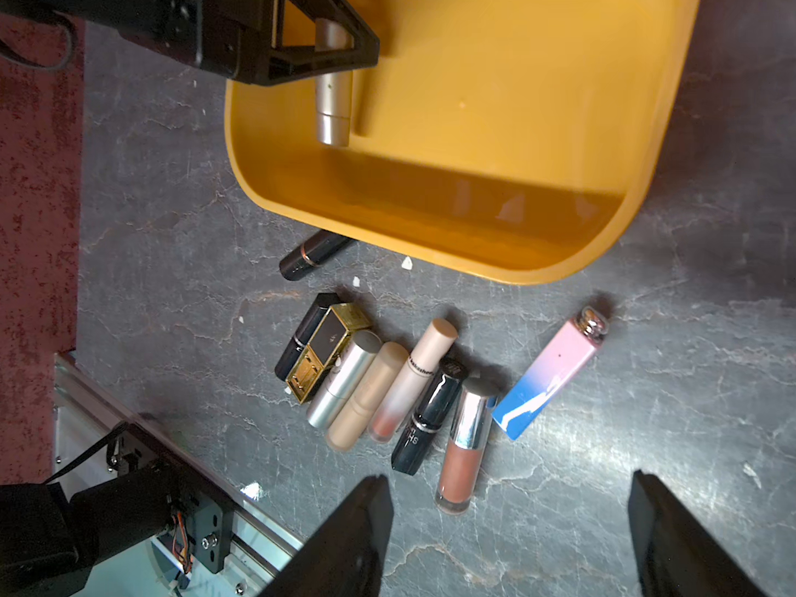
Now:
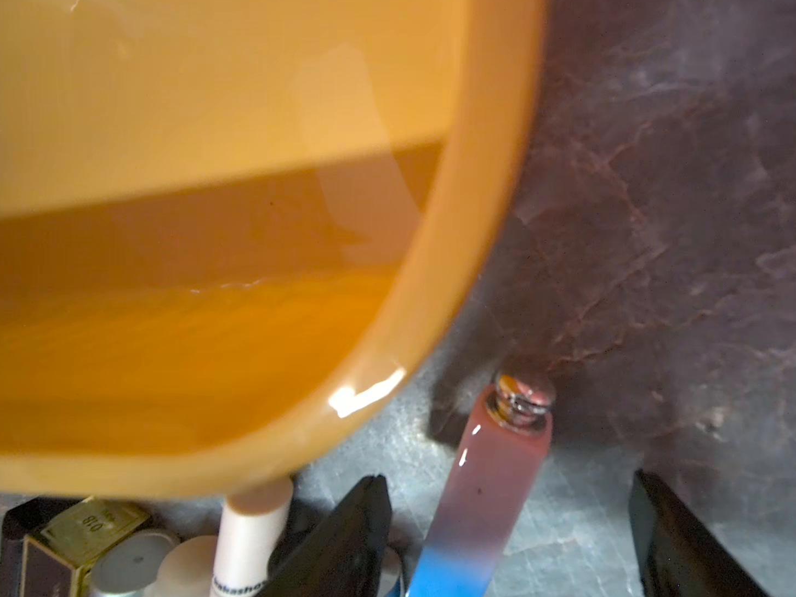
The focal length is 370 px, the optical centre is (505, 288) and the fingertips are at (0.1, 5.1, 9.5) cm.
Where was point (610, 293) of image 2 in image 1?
[652, 293]
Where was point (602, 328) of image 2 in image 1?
[642, 308]
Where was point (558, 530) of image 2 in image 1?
[584, 406]
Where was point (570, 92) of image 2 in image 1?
[663, 193]
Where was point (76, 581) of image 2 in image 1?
[344, 337]
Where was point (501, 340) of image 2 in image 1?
[589, 297]
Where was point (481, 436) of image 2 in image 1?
[569, 331]
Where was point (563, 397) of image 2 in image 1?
[611, 335]
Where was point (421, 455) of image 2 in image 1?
[527, 341]
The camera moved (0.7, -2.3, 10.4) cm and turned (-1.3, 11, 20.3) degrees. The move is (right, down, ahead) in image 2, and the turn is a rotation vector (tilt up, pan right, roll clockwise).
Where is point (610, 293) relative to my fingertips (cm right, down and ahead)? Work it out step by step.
In image 1: (652, 293)
Lens distortion: small
With the camera's turn undone = (652, 293) rotated by (1.3, -11, -20.3) degrees = (568, 248)
Disparity in y = 248 − 293 = -45 px
Pixels from centre = 248 − 288 = -40 px
Depth = (focal length × move down − pixels from centre × move ahead) / disparity = (370 × (-2.3) − (-40) × 10.4) / (-45) = (-851 − (-416)) / (-45) = -435 / (-45) = 9.7 cm
Right of the camera = (x − centre x) × depth / focal length = (610 − 505) × 9.7 / 370 = 2.8 cm
Down from the camera = (y − centre y) × depth / focal length = (293 − 288) × 9.7 / 370 = 0.1 cm
Offset = (right, down, depth) − fingertips = (2.8, 0.1, 9.7) − (0.1, 5.1, 9.5) = (2.7, -5.0, 0.2) cm
Between the fingers? no
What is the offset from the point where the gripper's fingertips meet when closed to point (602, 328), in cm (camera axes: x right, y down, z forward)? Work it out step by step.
In image 1: (642, 308)
Lens distortion: small
With the camera's turn undone = (642, 308) rotated by (1.3, -11, -20.3) degrees = (564, 265)
Disparity in y = 265 − 328 = -63 px
Pixels from centre = 265 − 288 = -23 px
Depth = (focal length × move down − pixels from centre × move ahead) / disparity = (370 × (-2.3) − (-23) × 10.4) / (-63) = (-851 − (-239.2)) / (-63) = -611.8 / (-63) = 9.7 cm
Right of the camera = (x − centre x) × depth / focal length = (602 − 505) × 9.7 / 370 = 2.5 cm
Down from the camera = (y − centre y) × depth / focal length = (328 − 288) × 9.7 / 370 = 1.0 cm
Offset = (right, down, depth) − fingertips = (2.5, 1.0, 9.7) − (0.1, 5.1, 9.5) = (2.4, -4.1, 0.2) cm
Between the fingers? no
